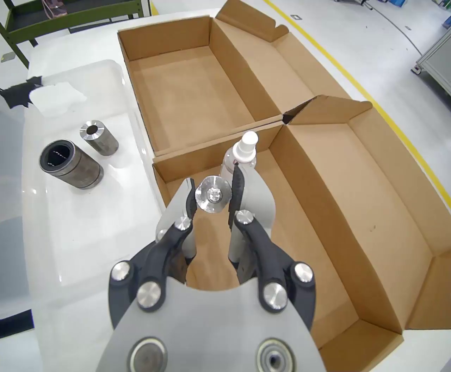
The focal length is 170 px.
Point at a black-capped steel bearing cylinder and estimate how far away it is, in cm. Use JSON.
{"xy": [77, 174], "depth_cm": 23.2}
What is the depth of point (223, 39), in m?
0.350
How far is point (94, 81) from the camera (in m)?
0.259
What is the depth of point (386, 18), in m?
2.094
